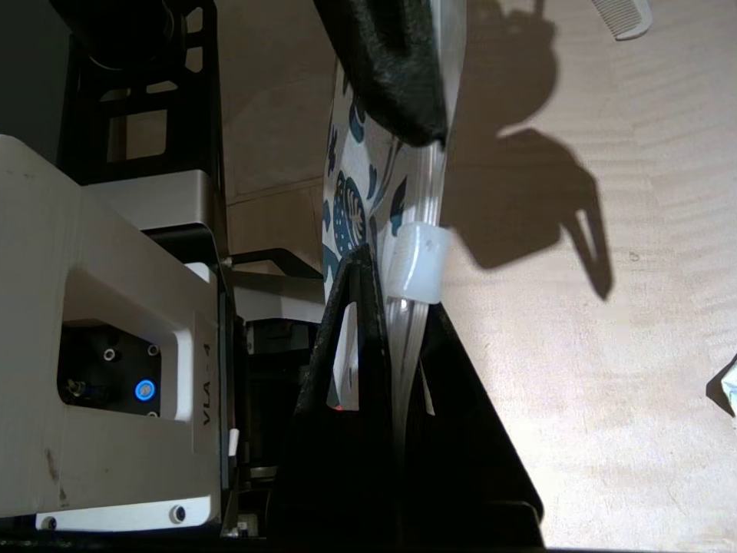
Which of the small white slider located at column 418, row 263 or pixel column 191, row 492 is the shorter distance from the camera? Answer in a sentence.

It looks like the small white slider located at column 418, row 263 is nearer.

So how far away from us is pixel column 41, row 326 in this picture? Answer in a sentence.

I'd estimate 18.6 cm.

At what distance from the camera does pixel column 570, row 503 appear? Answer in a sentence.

Pixel column 570, row 503 sits about 23.0 cm away.

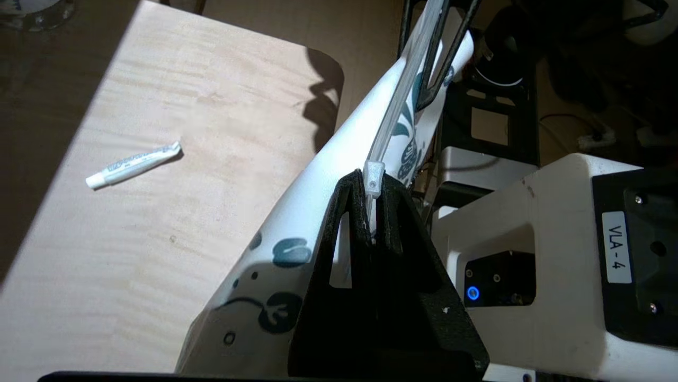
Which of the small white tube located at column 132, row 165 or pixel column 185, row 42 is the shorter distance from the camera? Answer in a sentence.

It looks like the small white tube located at column 132, row 165 is nearer.

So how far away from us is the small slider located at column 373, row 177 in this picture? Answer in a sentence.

I'd estimate 11.4 cm.

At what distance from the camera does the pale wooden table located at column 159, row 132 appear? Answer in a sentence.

The pale wooden table located at column 159, row 132 sits about 29.4 cm away.

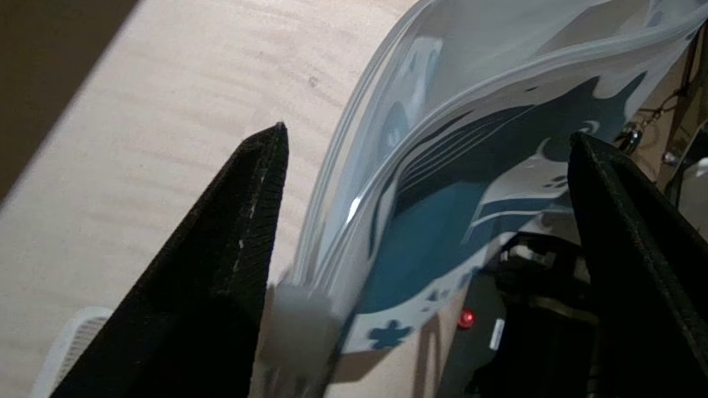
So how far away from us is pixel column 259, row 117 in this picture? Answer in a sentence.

I'd estimate 27.4 cm.

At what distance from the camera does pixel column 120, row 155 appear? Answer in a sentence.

Pixel column 120, row 155 sits about 26.2 cm away.

